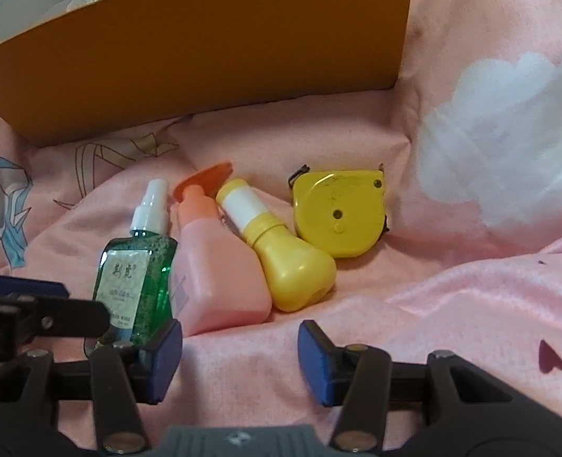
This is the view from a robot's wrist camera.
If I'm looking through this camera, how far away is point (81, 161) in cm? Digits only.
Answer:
25.9
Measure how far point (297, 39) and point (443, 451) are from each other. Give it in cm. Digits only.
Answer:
21.4
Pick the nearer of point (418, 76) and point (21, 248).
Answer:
point (418, 76)
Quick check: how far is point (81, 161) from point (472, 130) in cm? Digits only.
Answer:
25.6
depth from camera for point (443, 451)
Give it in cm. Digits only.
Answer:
5.1
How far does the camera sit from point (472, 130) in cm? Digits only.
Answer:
18.1
